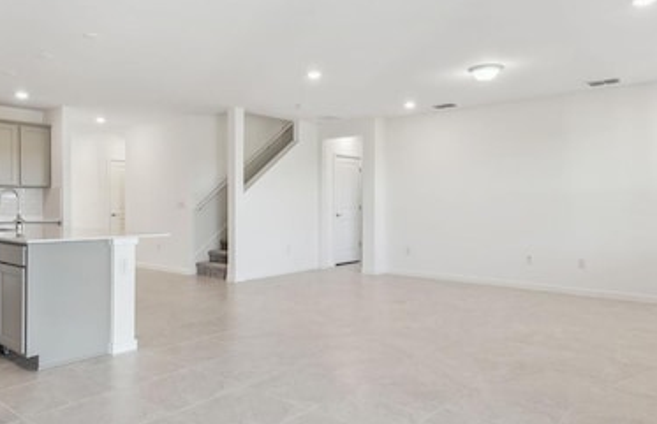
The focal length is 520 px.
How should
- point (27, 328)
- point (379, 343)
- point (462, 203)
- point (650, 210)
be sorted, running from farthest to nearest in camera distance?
point (462, 203), point (650, 210), point (379, 343), point (27, 328)

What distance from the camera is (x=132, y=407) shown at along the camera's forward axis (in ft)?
9.48

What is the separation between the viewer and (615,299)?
6498mm

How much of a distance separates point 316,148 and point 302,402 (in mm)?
6572

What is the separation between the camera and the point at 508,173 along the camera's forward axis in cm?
747

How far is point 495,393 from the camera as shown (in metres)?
3.27

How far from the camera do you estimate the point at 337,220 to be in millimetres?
9782

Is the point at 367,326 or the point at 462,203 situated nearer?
the point at 367,326

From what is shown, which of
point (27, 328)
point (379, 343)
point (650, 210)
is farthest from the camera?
point (650, 210)

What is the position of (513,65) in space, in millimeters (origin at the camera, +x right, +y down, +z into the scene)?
(1873, -1491, 5470)

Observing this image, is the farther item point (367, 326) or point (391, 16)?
point (367, 326)

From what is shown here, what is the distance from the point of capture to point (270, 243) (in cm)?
831

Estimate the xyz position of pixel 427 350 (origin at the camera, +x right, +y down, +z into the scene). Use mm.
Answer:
(768, 1101, 4175)

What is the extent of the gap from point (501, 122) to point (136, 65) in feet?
16.3

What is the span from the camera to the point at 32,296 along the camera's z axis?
135 inches

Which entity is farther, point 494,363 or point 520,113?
point 520,113

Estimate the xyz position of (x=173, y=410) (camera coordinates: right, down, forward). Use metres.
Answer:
(-0.87, 1.11, 2.85)

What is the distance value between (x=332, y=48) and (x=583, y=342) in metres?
3.35

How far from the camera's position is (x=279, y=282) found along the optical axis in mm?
7616

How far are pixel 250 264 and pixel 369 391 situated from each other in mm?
4899

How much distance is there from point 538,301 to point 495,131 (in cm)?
253

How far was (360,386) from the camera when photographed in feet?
10.9

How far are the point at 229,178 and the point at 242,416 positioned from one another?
5236mm
